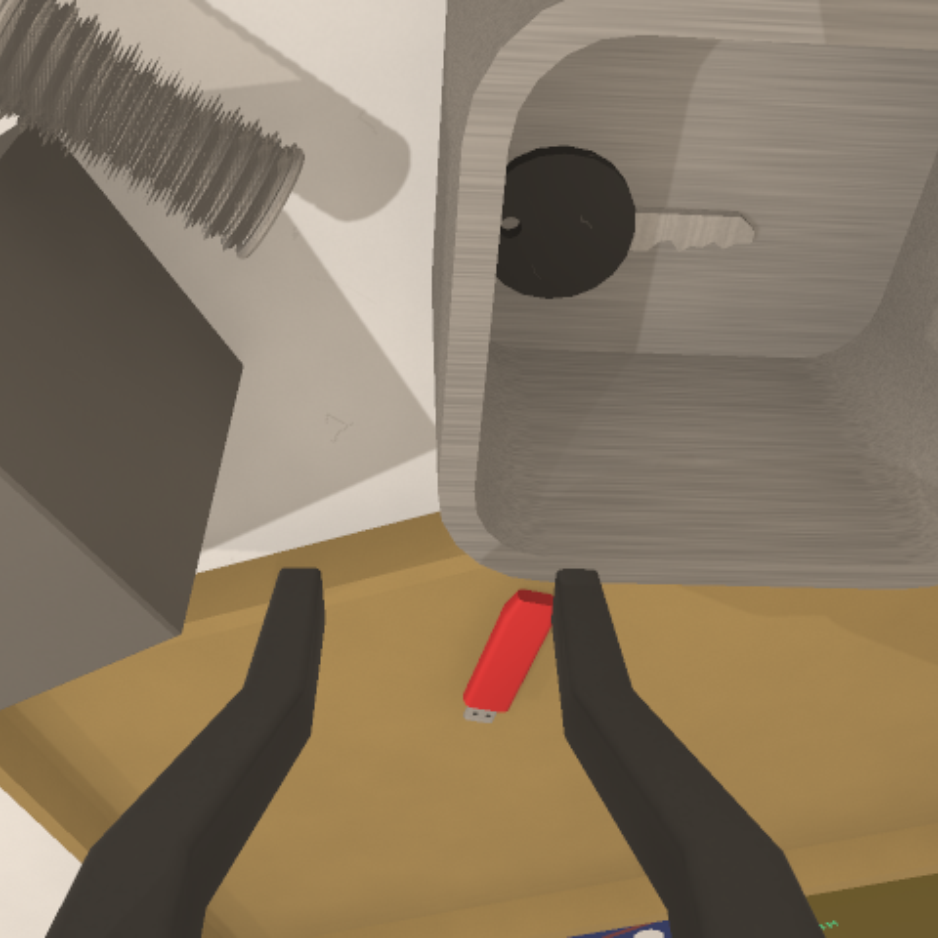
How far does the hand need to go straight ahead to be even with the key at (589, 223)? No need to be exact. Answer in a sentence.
The gripper's remaining advance to be level with the key at (589, 223) is 7 centimetres.

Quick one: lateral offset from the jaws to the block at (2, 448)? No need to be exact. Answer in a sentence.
The TCP must translate sideways to align with the block at (2, 448), by 6 centimetres to the left.

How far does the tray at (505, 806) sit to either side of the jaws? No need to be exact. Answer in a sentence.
To be in line with the tray at (505, 806), the fingertips should slide 2 centimetres to the right.

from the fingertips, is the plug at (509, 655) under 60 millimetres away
No

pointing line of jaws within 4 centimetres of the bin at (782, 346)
No

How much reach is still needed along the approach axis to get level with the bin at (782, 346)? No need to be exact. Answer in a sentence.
The fingertips would draw level with the bin at (782, 346) after a forward move of 7 centimetres.

